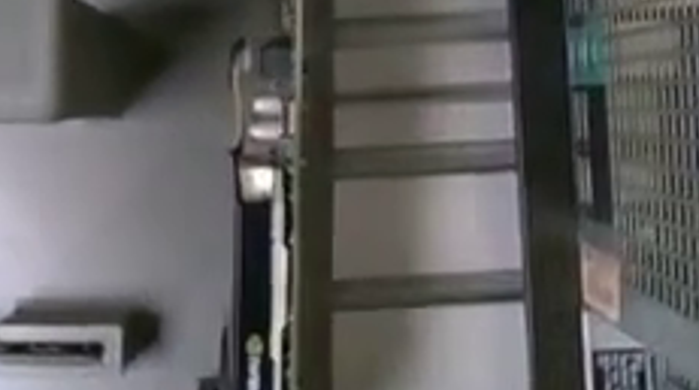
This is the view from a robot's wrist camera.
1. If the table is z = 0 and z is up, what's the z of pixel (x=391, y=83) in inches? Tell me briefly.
It's 0.0 in up.
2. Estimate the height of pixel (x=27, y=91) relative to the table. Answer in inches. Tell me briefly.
It's 5.8 in up.
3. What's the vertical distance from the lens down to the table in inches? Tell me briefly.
It's 14.4 in up.
